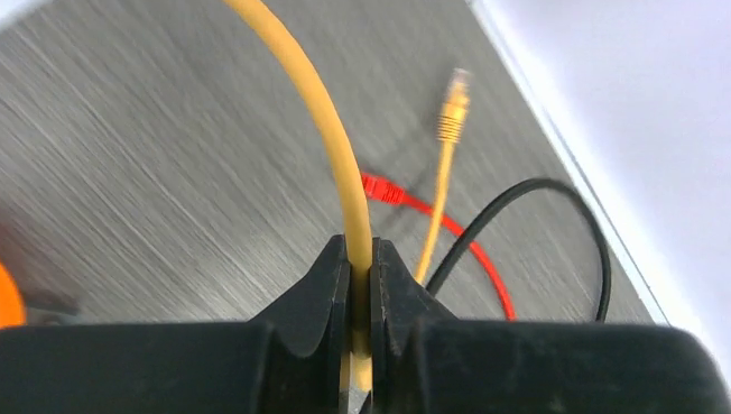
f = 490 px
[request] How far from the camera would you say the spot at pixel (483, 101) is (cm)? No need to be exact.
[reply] 32 cm
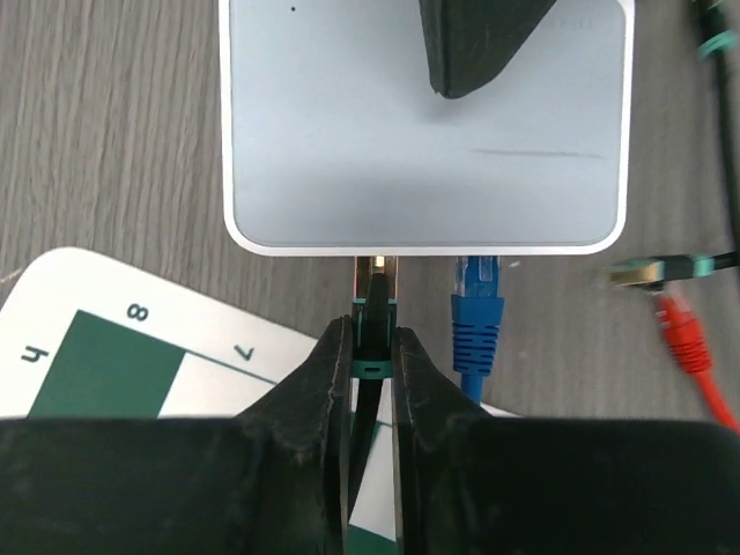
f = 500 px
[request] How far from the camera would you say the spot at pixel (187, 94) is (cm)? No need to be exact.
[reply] 18 cm
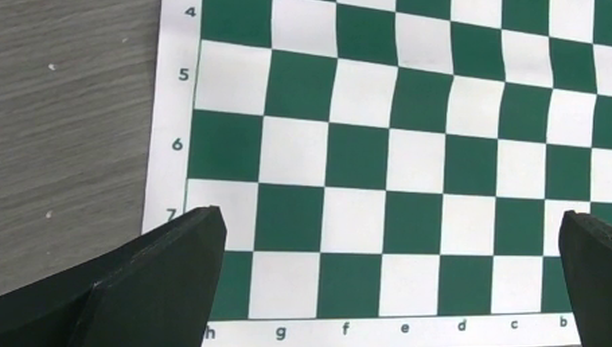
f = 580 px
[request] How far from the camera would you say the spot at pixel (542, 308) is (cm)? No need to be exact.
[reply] 36 cm
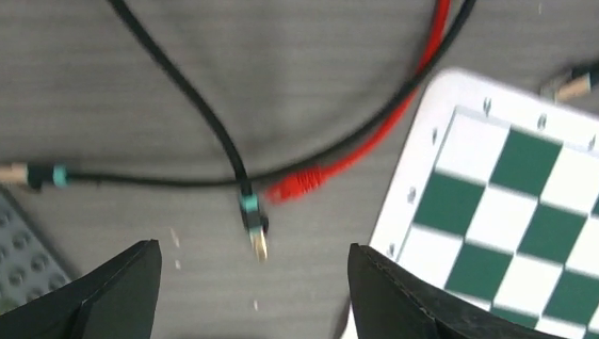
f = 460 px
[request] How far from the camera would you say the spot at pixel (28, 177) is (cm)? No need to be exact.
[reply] 24 cm
